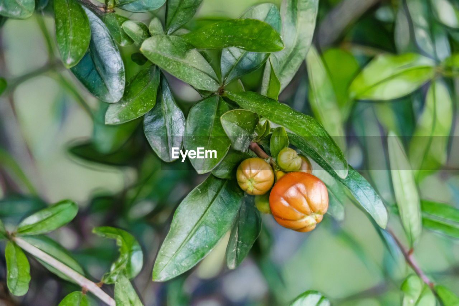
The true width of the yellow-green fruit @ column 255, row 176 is 1.2 centimeters.
